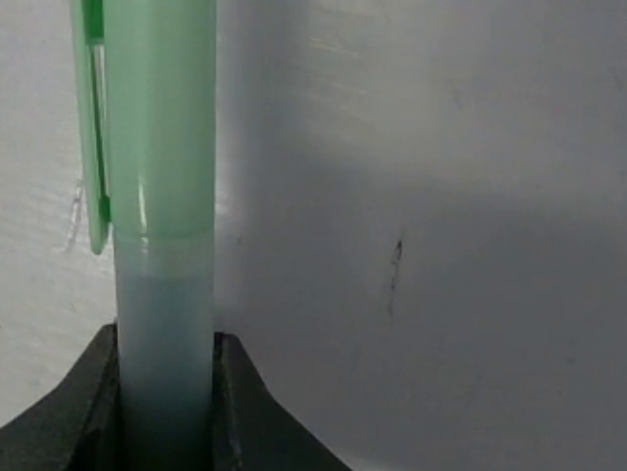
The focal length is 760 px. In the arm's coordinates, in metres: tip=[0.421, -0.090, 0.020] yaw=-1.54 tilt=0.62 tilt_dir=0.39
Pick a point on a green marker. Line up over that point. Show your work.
Green marker: at (149, 6)
Going straight down, the gripper lands at: (188, 335)
Gap right in the image ~ 0.010 m, ignoring height (the point only appears left of the landing spot because of the viewpoint)
Gap up in the image ~ 0.064 m
Image right, in the arm's axes = (cos(yaw), sin(yaw)) = (cos(-1.54), sin(-1.54)) = (0.031, -1.000)
Image up, in the arm's axes = (-sin(yaw), cos(yaw)) = (1.000, 0.031)
Move = gap right * image right + gap up * image up = 0.010 * (0.031, -1.000) + 0.064 * (1.000, 0.031) = (0.064, -0.008) m
Target = tip + move = (0.421, -0.090) + (0.064, -0.008) = (0.485, -0.098) m
Distance to move = sqrt(0.064**2 + (-0.008)**2) = 0.064 m
Lined up to begin with (within 0.02 m)? 0.064 >= 0.02, so no
